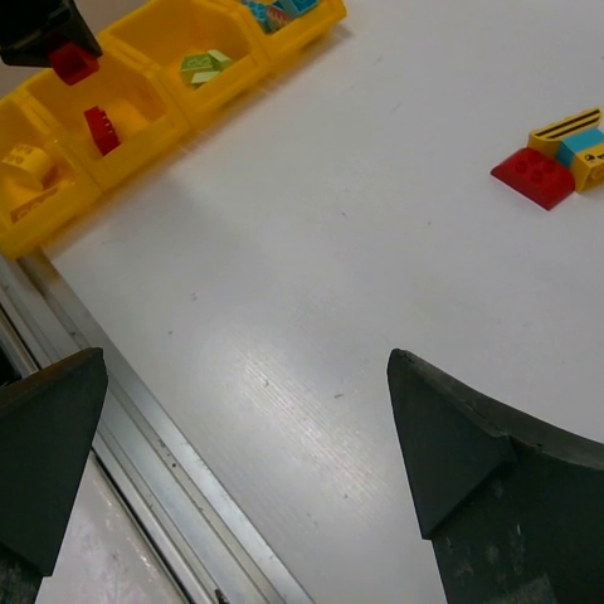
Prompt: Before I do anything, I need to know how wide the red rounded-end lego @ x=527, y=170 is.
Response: Approximately 0.037 meters

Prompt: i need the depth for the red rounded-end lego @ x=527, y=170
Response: Approximately 0.426 meters

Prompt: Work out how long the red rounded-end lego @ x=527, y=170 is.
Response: Approximately 0.059 meters

